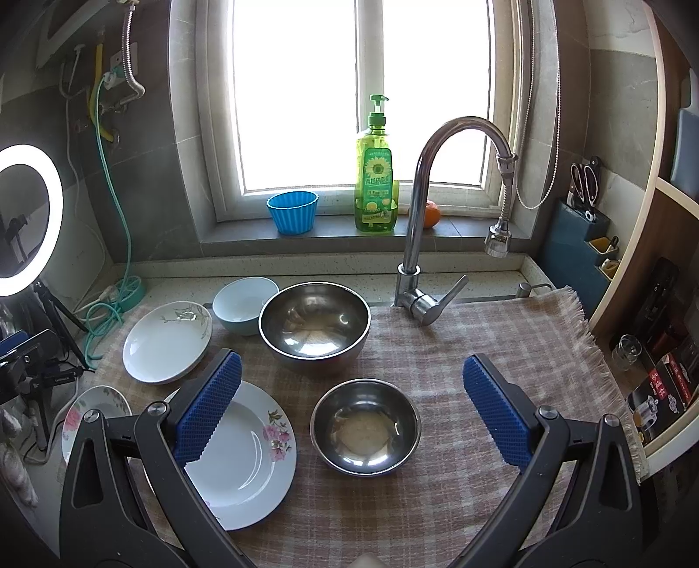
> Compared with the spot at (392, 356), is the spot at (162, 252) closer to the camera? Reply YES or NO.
NO
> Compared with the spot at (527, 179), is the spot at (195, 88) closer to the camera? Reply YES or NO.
YES
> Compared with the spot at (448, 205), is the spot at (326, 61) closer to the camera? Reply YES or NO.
YES
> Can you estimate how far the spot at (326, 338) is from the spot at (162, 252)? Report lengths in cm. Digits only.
50.7
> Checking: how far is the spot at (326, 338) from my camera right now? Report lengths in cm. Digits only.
35.5
